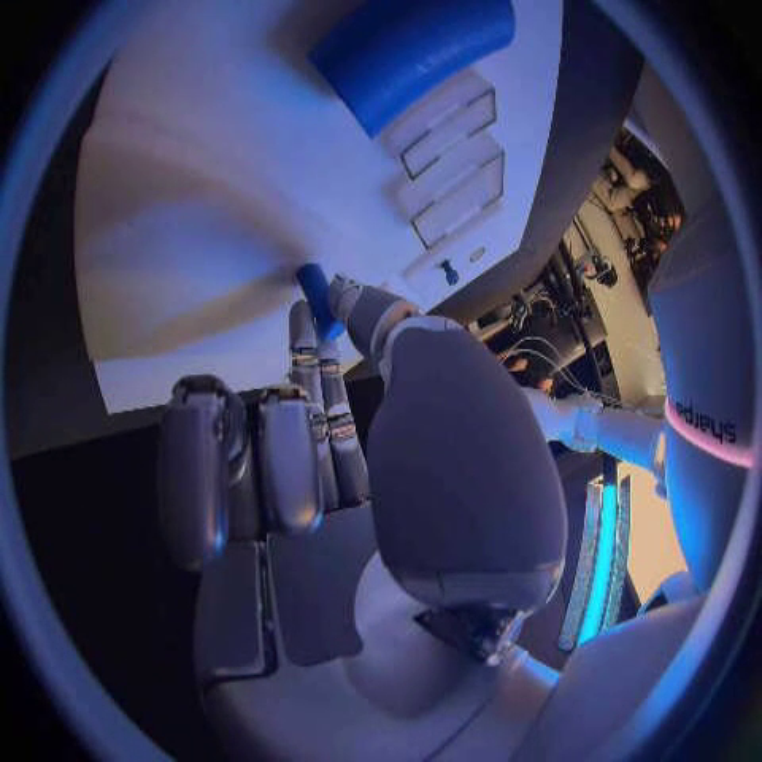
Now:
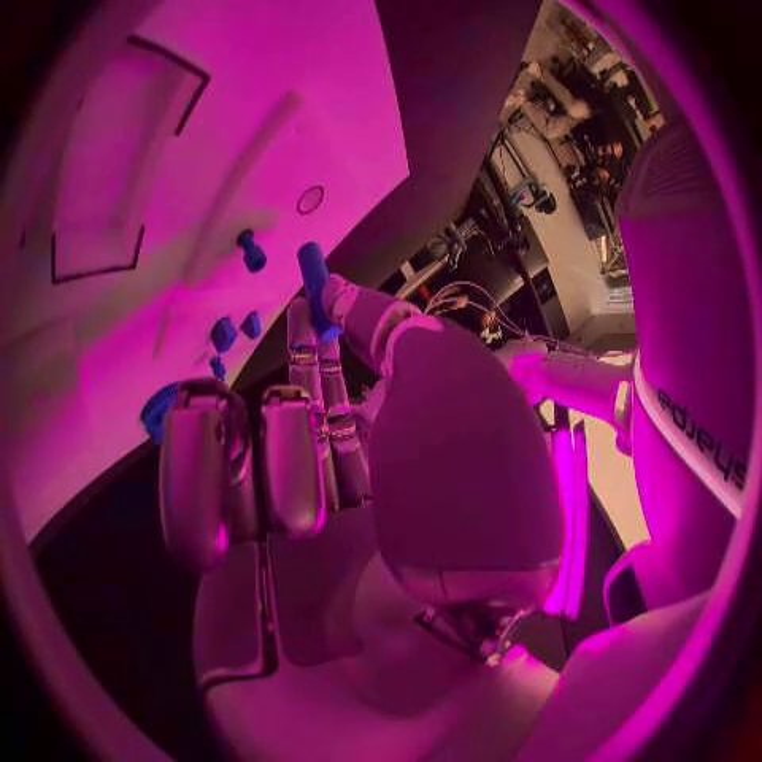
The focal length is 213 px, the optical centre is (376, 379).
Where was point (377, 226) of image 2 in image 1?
[486, 278]
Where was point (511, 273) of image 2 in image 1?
[573, 342]
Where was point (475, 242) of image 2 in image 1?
[539, 307]
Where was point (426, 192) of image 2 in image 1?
[520, 260]
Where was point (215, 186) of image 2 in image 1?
[455, 226]
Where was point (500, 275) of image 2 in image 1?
[563, 342]
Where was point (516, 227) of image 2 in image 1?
[580, 297]
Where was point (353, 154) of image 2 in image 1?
[501, 232]
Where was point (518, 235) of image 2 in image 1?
[581, 304]
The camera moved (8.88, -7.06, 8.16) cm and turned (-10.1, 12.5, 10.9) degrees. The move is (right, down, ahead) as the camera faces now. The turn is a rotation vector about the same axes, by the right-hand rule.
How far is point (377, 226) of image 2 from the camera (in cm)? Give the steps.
Match in image 1: (486, 278)
Lens distortion: too large to triangulate
Estimated depth ≈ 26.2 cm
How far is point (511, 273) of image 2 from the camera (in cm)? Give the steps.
Match in image 1: (573, 342)
Lens distortion: too large to triangulate
Estimated depth ≈ 111.1 cm
